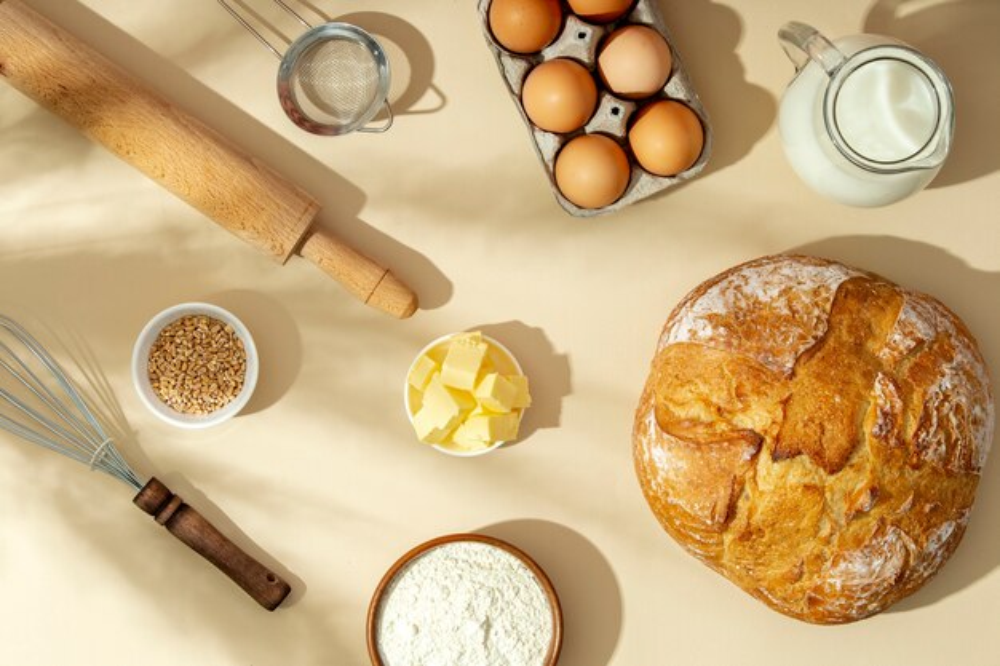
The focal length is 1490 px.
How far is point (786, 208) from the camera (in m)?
0.93
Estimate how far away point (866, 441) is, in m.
0.81
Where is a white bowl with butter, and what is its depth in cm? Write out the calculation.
Pixel: (465, 395)
Endpoints: (422, 350), (510, 440)
Apparent span = √((510 − 422)² + (440 − 350)²) = 126 px
Actual span ≈ 7.5 cm
Depth = focal length × actual span ÷ apparent span = 1490 × 7.5 ÷ 126 = 88.7 cm
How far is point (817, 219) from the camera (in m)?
0.93
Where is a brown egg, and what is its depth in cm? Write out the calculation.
Pixel: (666, 138)
Endpoints: (665, 99), (668, 174)
Apparent span = √((668 − 665)² + (174 − 99)²) = 75 px
Actual span ≈ 4.4 cm
Depth = focal length × actual span ÷ apparent span = 1490 × 4.4 ÷ 75 = 87.4 cm
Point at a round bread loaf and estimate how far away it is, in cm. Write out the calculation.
Pixel: (815, 435)
Endpoints: (700, 288), (924, 582)
Apparent span = √((924 − 700)² + (582 − 288)²) = 370 px
Actual span ≈ 20.4 cm
Depth = focal length × actual span ÷ apparent span = 1490 × 20.4 ÷ 370 = 82.2 cm
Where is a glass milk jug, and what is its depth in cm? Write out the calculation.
Pixel: (863, 115)
Endpoints: (778, 32), (928, 182)
Apparent span = √((928 − 778)² + (182 − 32)²) = 212 px
Actual span ≈ 11.9 cm
Depth = focal length × actual span ÷ apparent span = 1490 × 11.9 ÷ 212 = 83.6 cm
